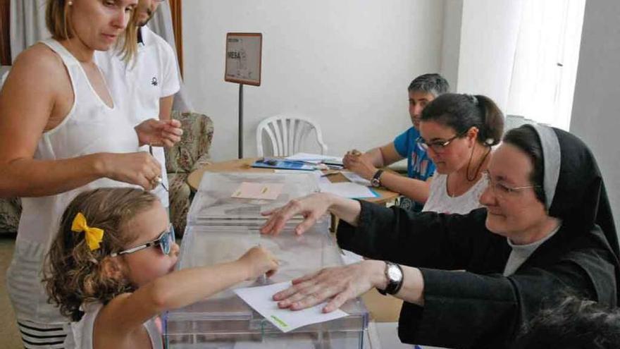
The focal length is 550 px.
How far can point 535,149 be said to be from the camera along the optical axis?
44.6 inches

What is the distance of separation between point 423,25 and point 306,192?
3.19 m

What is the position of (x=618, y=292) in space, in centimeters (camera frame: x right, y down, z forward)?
(64, 25, 114)

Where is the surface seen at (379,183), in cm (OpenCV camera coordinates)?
(33, 4, 262)

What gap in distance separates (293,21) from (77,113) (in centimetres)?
332

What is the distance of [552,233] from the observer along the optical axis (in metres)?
1.18

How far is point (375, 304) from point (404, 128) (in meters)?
3.30

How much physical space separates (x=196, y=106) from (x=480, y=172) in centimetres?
296

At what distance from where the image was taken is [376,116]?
15.0ft

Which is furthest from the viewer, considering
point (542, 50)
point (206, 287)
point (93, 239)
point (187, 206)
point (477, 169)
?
point (187, 206)

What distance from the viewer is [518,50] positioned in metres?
3.23

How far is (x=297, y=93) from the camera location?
4496mm

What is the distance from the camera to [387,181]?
2.56 meters

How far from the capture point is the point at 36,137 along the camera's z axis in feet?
3.85

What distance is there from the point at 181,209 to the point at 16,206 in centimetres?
110

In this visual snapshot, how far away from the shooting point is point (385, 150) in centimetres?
313

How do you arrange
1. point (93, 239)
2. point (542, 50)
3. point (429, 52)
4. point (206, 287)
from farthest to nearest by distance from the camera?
point (429, 52) > point (542, 50) > point (93, 239) > point (206, 287)

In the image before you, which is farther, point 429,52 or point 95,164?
point 429,52

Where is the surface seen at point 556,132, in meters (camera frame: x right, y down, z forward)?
(0.52, -0.09, 1.15)

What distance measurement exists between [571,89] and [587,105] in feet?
4.06

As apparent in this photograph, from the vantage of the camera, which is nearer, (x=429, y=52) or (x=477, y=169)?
(x=477, y=169)

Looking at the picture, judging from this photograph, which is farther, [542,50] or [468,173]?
[542,50]

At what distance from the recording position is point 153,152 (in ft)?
5.53
